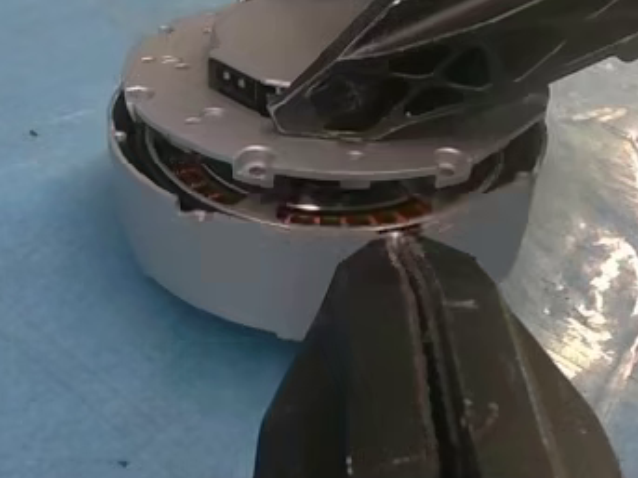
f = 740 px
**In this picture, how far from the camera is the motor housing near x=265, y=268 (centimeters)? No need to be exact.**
13 centimeters

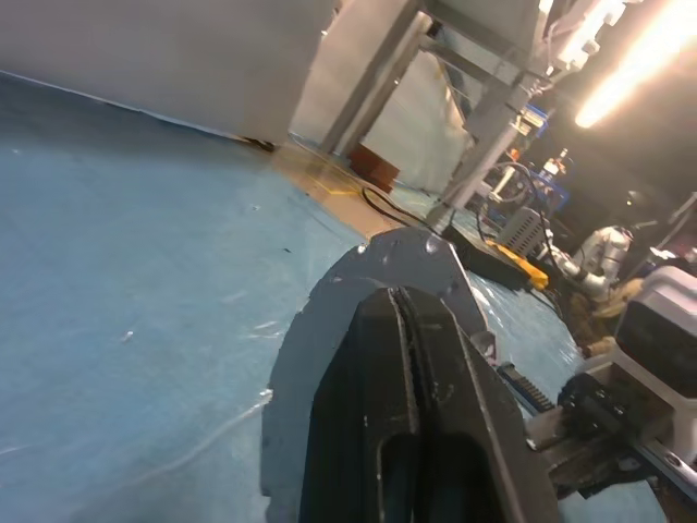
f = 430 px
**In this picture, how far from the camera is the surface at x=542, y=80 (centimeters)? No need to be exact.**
88 centimeters

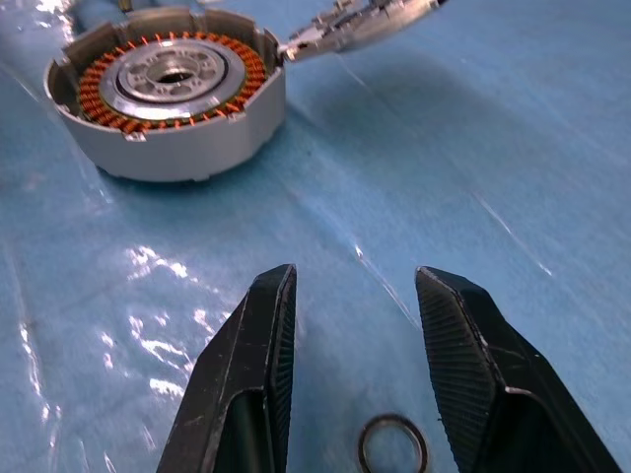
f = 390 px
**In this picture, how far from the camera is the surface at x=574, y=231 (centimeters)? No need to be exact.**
16 centimeters

